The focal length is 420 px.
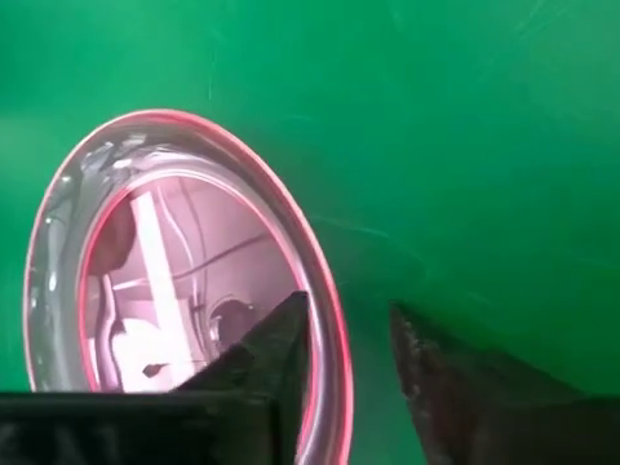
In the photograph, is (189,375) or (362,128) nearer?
(362,128)

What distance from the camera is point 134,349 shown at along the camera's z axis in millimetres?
140

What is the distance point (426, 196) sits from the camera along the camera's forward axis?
0.288 ft

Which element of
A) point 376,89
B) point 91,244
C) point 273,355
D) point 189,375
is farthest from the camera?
point 91,244

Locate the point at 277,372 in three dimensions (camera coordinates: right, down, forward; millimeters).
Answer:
(-5, 22, 64)

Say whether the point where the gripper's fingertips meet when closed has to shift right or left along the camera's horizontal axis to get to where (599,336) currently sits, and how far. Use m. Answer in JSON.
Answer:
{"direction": "right", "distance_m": 0.041}

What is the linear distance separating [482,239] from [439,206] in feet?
0.035

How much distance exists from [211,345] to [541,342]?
85 millimetres

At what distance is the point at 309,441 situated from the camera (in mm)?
101

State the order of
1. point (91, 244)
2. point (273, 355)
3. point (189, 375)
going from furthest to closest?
point (91, 244) → point (189, 375) → point (273, 355)

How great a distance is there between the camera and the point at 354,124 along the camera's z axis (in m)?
0.096

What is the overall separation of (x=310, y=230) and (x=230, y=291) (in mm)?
32

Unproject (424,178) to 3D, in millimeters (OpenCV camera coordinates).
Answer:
(24, -11, 87)

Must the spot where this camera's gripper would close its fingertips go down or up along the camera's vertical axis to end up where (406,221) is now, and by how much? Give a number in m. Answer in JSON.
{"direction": "up", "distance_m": 0.021}

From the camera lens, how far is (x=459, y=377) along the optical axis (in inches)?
2.60

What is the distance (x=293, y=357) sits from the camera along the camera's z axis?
0.075 metres

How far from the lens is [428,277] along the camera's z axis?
89 millimetres

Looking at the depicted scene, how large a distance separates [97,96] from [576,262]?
15.5 cm

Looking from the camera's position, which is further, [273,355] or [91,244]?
[91,244]

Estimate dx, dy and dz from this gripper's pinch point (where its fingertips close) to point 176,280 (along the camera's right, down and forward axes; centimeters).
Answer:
(-5.0, -0.4, 1.8)

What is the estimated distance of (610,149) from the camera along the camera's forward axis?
7.1 centimetres

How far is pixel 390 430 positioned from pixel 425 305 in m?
0.029

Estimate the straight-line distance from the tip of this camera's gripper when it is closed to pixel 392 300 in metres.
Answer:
0.022

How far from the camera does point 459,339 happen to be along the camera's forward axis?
82 mm

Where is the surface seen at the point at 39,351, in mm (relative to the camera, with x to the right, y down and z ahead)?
(-111, 49, 168)

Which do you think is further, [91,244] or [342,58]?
[91,244]

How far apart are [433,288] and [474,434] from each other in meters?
0.032
